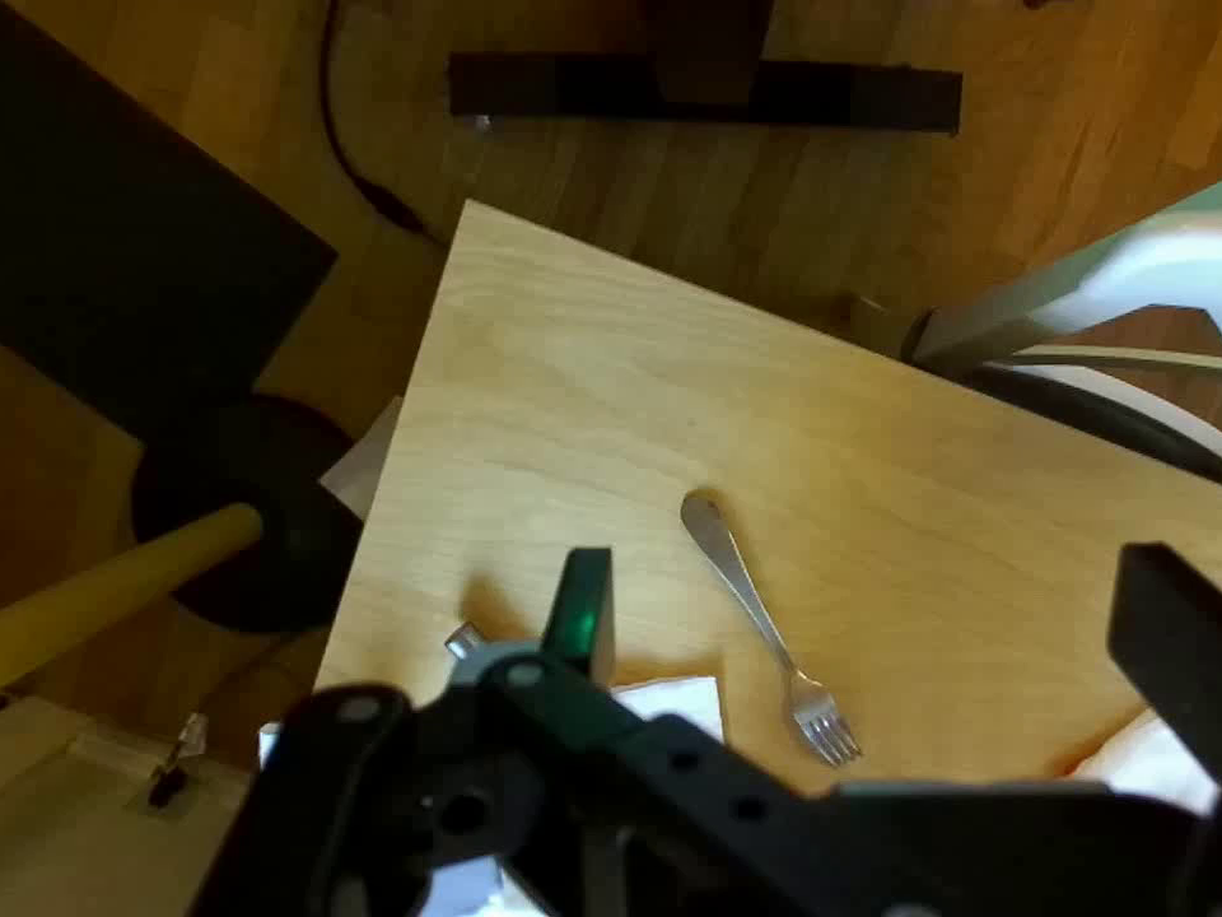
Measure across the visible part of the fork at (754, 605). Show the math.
Real size ≈ 20.6 cm
Endpoints: (692, 493), (843, 764)
Size in the image = √((843 - 692)² + (764 - 493)²) = 310 px
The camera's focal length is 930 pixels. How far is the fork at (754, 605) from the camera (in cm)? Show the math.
Distance from the camera = focal length · real size / size in the image = 930 · 20.6 / 310 = 61.8 cm
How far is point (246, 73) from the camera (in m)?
1.196
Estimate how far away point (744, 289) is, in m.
1.225
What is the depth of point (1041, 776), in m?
0.621
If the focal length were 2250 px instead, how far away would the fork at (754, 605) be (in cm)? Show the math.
Distance from the camera = focal length · real size / size in the image = 2250 · 20.6 / 310 = 149.5 cm
